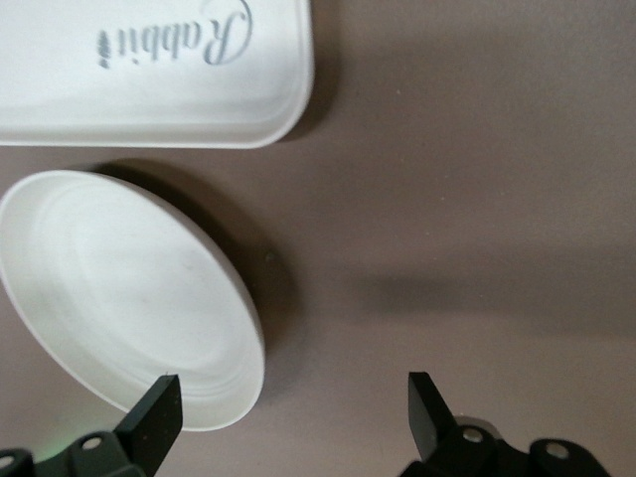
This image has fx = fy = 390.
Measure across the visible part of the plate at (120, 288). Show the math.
Real size ≈ 19.4 cm
Opposite edges: (16, 183), (246, 413)
Apparent size = √((246 − 16)² + (413 − 183)²) = 325 px
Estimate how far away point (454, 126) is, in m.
0.160
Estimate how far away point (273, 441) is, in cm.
30.5
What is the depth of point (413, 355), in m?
0.220
